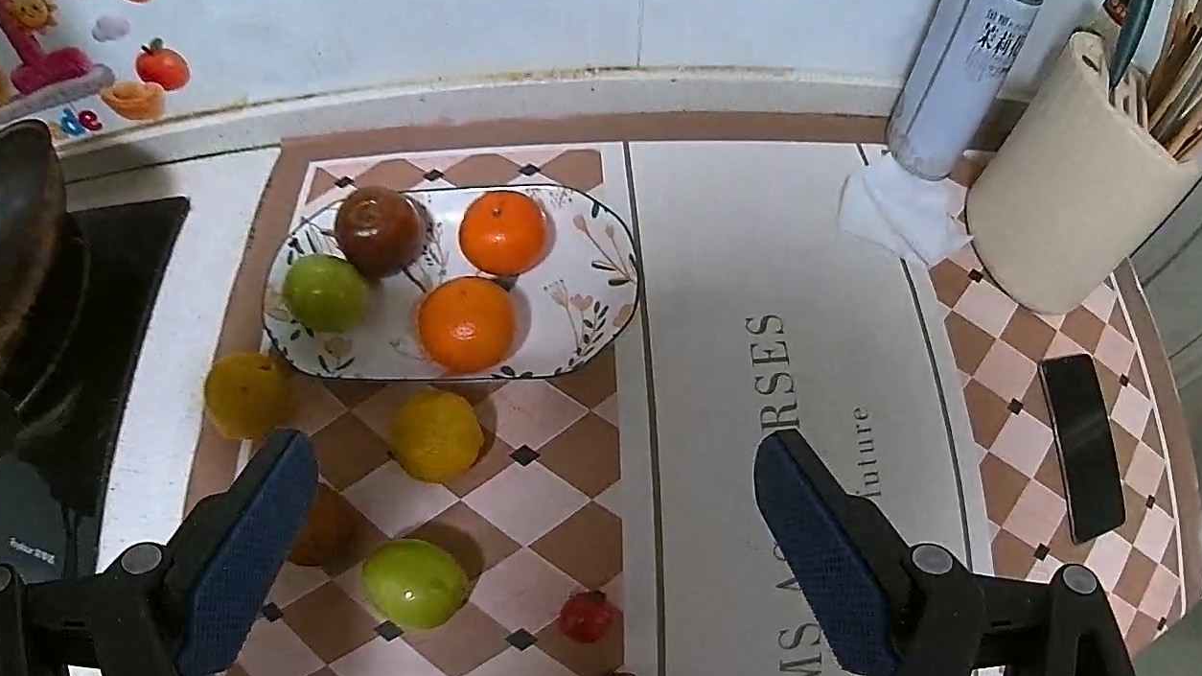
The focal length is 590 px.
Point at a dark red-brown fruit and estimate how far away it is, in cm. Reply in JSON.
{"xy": [377, 216], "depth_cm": 40.2}
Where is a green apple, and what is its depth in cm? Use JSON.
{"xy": [323, 291], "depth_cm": 38.2}
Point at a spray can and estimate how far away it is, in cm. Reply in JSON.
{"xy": [964, 51], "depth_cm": 34.9}
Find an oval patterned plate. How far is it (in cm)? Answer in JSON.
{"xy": [596, 311], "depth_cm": 40.9}
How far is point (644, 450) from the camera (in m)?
0.365
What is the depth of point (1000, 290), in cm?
39.6
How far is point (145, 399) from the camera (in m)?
0.407
